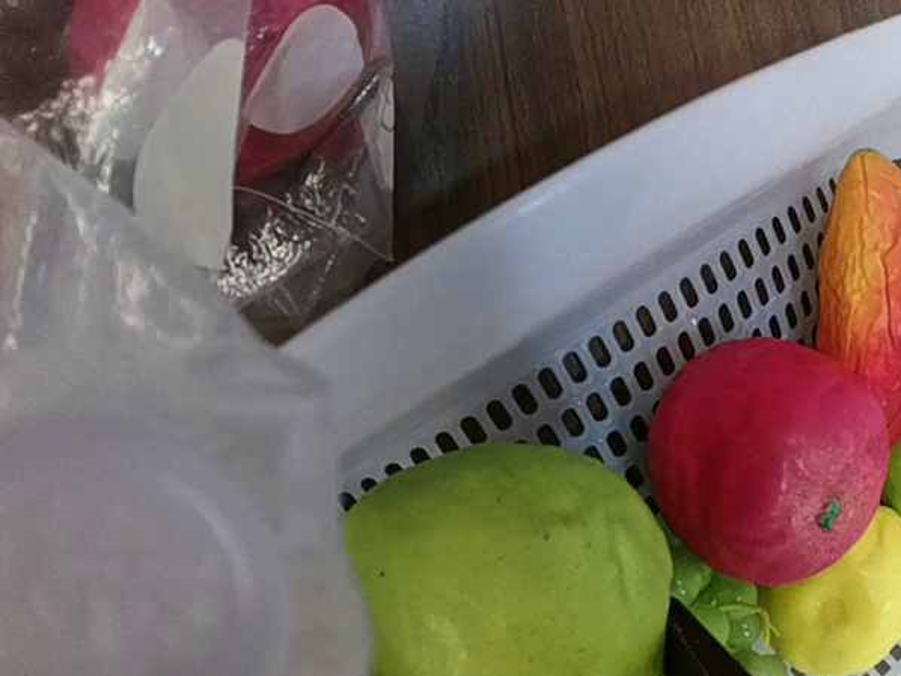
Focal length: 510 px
Compare the red apple near <769, 459> and the large green fruit near <505, 602>: which one is farther from the gripper's fingertips? the red apple
Which horizontal direction in the frame should the gripper slide to get away from the lemon near <844, 610>? left
Seen from the camera, does the large green fruit near <505, 602> have to move closer or farther to get over to the lemon near <844, 610>? farther
